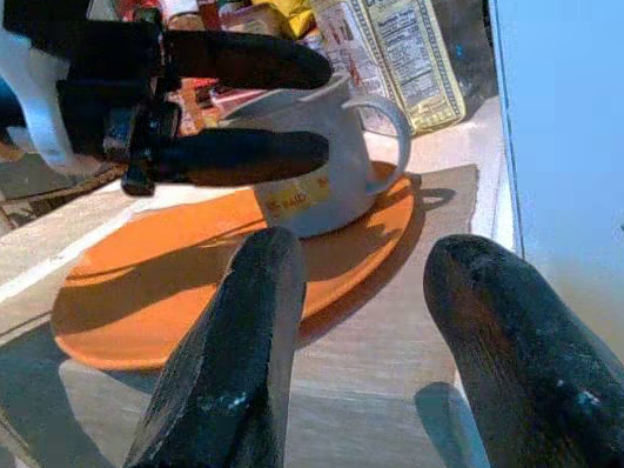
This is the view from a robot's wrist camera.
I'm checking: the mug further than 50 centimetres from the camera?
Nope.
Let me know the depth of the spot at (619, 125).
9.2 centimetres.
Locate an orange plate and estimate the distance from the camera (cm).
(165, 287), 25.9 centimetres
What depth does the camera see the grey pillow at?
I don't see any grey pillow in this image.
